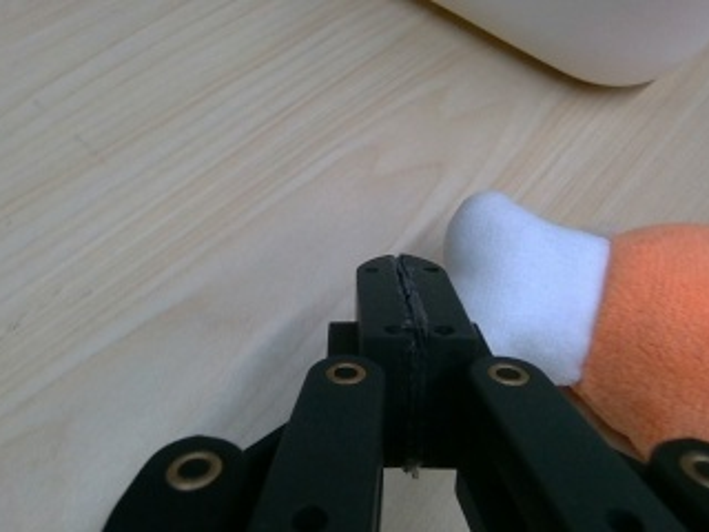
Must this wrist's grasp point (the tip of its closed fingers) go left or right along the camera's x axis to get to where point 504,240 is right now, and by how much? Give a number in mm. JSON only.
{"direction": "right", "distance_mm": 29}

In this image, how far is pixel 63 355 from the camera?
0.130m

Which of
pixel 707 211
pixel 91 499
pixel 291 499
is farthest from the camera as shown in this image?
pixel 707 211

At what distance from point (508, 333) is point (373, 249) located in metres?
0.051

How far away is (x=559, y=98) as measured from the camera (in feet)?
0.594

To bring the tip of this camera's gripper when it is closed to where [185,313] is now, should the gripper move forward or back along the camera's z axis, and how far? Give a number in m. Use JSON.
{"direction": "forward", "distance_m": 0.023}

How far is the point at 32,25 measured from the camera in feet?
0.643

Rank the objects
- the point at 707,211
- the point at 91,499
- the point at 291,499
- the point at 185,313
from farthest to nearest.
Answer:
1. the point at 707,211
2. the point at 185,313
3. the point at 91,499
4. the point at 291,499

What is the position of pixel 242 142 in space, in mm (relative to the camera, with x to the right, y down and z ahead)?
(-39, -43, 168)

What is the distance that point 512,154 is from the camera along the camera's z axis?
0.549ft

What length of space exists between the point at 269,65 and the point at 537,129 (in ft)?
0.342

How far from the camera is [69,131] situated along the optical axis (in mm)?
169

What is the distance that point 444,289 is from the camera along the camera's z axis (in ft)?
0.304

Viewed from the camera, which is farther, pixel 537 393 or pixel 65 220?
pixel 65 220

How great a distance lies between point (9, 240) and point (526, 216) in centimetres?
15.4

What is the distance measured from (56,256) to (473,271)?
0.402 ft

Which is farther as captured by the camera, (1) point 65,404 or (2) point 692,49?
(2) point 692,49

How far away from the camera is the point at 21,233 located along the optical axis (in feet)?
0.487

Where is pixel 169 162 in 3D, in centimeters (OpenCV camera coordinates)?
(-6.3, -3.5, 16.3)

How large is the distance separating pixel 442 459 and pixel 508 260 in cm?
5.9

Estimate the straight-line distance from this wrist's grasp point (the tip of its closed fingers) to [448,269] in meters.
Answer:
0.019

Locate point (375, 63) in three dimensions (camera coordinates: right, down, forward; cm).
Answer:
(0.8, -7.9, 18.8)

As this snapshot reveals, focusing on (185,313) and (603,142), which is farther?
(603,142)

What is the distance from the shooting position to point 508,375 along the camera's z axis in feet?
0.239

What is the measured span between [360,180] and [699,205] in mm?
113

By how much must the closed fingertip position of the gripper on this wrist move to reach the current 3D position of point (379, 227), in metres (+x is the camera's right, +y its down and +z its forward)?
(-0.002, -0.020, 0.039)

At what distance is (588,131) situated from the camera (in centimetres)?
17.3
